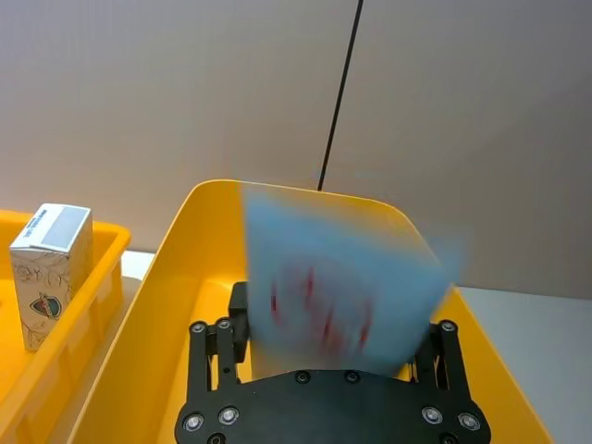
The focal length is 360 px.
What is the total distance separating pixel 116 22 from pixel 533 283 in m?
0.556

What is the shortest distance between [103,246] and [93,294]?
7.7cm

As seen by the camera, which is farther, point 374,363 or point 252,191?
point 252,191

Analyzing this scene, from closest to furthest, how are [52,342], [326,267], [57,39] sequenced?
1. [326,267]
2. [52,342]
3. [57,39]

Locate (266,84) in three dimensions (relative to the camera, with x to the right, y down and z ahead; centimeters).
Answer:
(-2.9, -12.9, 34.0)

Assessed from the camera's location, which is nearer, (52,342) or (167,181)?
(52,342)

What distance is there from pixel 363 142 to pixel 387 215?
0.255 ft

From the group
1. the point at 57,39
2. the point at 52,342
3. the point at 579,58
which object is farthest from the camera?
the point at 579,58

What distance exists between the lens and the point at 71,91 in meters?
0.333

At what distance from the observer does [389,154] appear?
0.379m

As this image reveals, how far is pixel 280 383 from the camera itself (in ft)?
0.383

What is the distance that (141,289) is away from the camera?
0.202 metres

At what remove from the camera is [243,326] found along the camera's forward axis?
15.0 centimetres

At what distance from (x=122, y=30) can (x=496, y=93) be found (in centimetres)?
35.0

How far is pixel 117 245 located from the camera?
305 mm

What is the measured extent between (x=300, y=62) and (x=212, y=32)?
8.1cm

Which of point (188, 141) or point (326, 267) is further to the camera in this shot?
point (188, 141)

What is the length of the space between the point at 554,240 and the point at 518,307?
0.311ft

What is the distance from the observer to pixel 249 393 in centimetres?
11.4

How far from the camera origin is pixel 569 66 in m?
0.342

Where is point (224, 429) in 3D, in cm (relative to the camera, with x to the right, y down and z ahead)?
(-2.1, 6.0, 10.3)

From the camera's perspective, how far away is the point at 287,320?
138mm

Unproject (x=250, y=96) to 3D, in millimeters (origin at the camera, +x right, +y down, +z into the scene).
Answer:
(-45, -119, 344)
